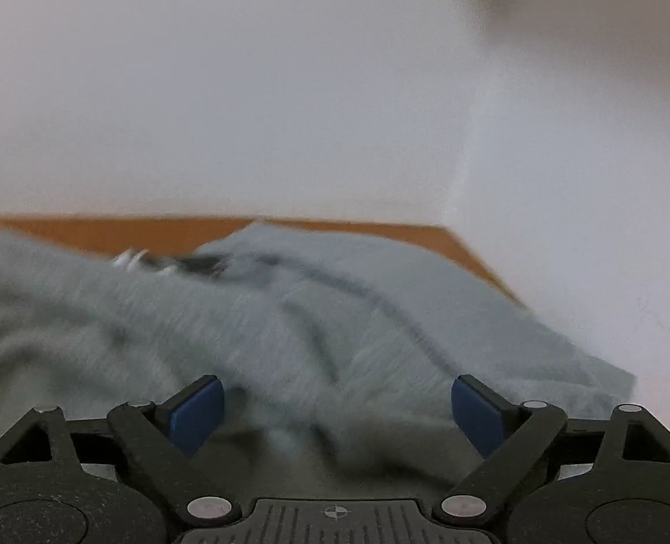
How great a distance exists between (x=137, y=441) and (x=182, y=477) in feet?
0.05

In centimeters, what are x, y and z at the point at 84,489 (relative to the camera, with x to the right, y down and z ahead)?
(-4.0, 3.4, 5.4)

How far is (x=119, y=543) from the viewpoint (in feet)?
0.14

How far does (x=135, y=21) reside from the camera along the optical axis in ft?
0.83

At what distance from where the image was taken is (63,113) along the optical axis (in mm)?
279

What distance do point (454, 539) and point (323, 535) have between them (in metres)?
0.02

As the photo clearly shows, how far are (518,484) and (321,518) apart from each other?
0.03 meters

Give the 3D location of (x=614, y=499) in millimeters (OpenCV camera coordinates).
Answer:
(44, 35, 50)

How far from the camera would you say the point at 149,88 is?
29.2 centimetres

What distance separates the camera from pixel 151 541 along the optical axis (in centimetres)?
4.5

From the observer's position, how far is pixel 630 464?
0.06 metres

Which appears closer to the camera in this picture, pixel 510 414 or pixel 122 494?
pixel 122 494

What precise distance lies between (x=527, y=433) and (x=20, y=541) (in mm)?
91

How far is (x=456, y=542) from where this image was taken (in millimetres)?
47

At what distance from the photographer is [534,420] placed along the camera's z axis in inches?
3.22

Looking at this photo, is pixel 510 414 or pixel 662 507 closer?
pixel 662 507

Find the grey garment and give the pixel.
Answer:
[154,344]

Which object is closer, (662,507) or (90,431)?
(662,507)
